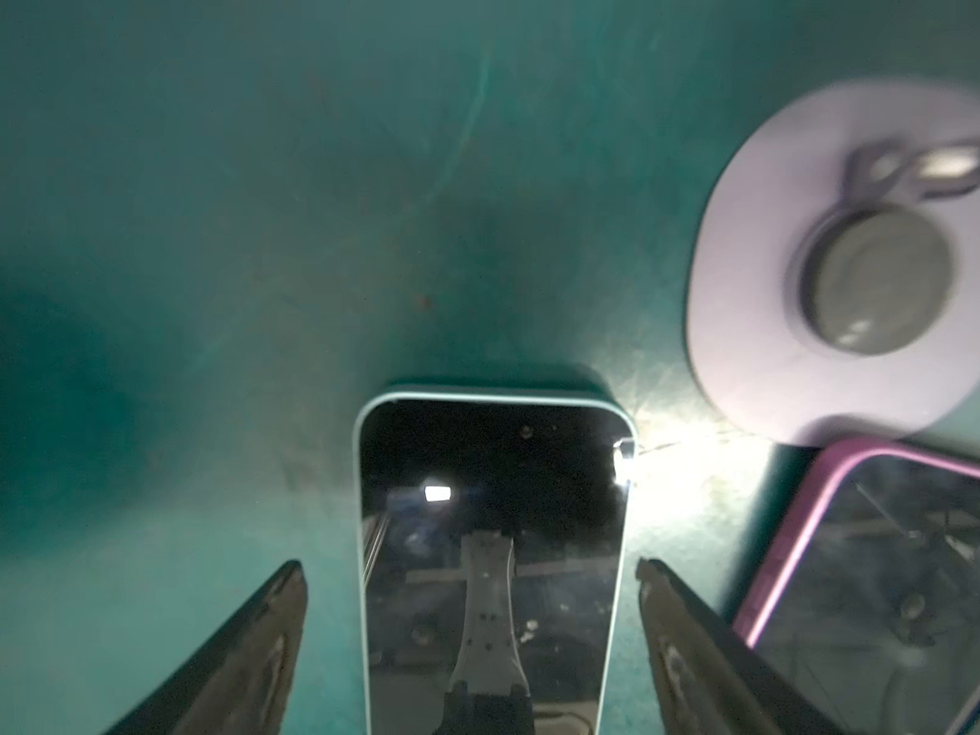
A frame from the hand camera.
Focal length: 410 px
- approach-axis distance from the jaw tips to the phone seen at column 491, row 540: 2 cm
